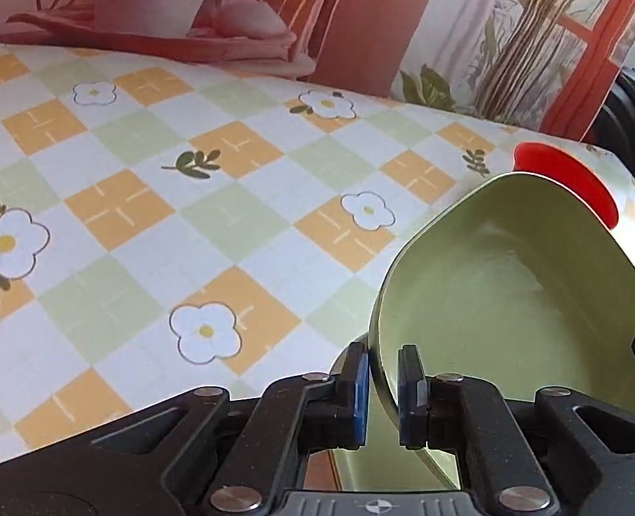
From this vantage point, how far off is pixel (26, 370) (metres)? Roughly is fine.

0.22 metres

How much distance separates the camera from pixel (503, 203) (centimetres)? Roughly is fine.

20 centimetres

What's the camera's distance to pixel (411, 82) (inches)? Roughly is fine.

25 inches

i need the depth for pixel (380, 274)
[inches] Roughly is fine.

13 inches

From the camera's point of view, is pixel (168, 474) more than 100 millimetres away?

no

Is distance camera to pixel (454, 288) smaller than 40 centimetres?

yes

